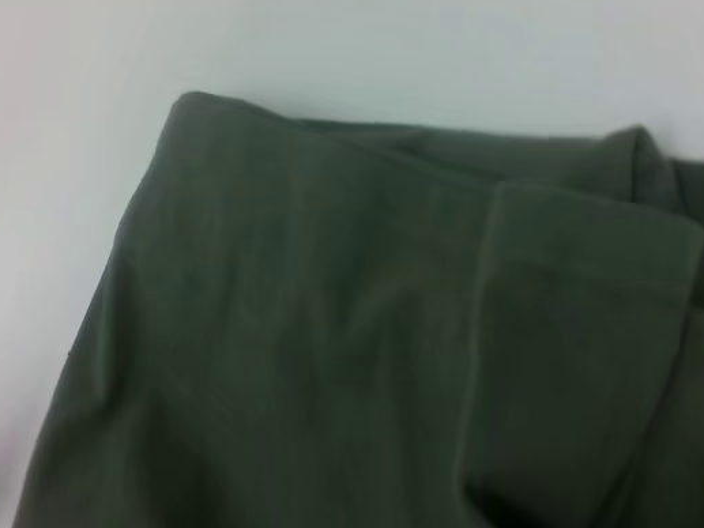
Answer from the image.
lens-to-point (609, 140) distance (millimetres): 253
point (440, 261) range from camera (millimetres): 252
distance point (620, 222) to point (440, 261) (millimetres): 53
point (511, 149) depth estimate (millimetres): 274
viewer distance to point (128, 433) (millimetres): 284
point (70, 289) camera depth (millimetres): 369
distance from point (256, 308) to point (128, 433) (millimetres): 62
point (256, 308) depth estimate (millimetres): 276
